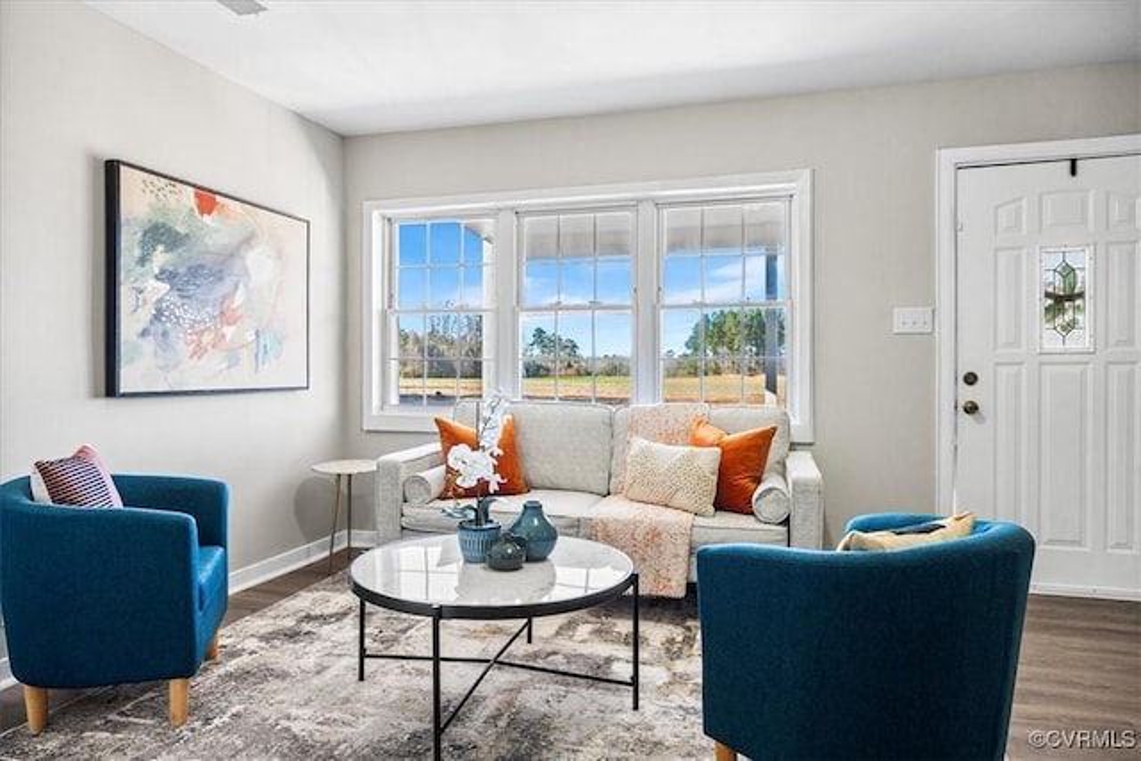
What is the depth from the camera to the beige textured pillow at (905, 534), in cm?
165.5
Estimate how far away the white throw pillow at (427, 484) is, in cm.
352.9
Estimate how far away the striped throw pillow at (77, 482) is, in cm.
233.2
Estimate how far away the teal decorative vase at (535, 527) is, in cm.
246.8
